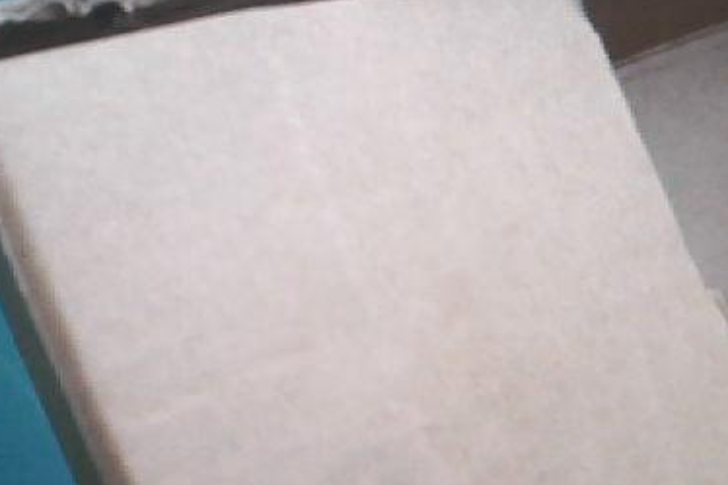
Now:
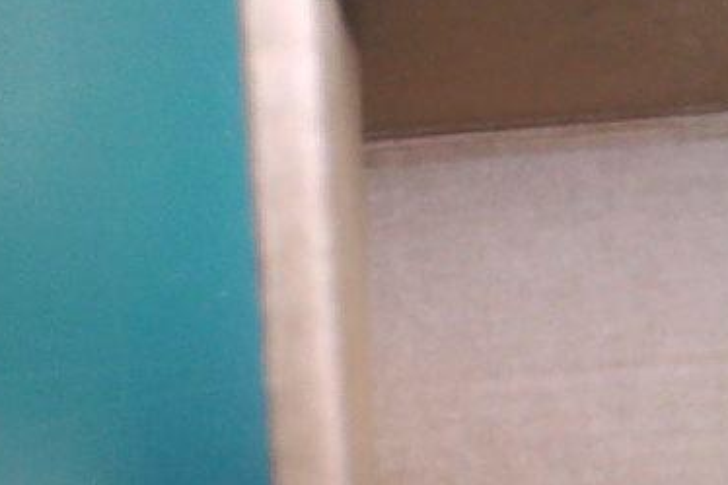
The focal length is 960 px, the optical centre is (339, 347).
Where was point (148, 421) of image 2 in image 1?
out of view
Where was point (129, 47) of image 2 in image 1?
out of view
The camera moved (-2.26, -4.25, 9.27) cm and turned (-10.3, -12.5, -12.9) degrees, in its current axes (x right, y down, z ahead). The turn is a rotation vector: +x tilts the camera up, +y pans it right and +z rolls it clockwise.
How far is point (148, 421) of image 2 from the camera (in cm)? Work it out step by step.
Same point in image 1: out of view, so can't triangulate
Depth ≈ 32.0 cm
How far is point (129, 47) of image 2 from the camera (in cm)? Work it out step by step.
Same point in image 1: out of view, so can't triangulate
Depth ≈ 34.4 cm
